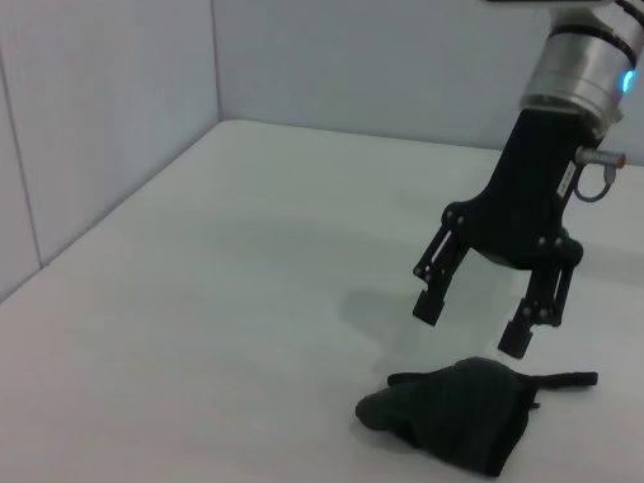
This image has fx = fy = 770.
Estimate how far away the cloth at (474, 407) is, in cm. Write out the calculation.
Real size ≈ 7.8 cm
Edge pixels: (467, 469), (481, 358)
Apparent size = √((481 − 467)² + (469 − 358)²) = 112 px
Depth = focal length × real size ÷ apparent size = 770 × 7.8 ÷ 112 = 53.6 cm
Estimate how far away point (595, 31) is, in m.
0.470
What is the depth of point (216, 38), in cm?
94.8
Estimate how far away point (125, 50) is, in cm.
74.9
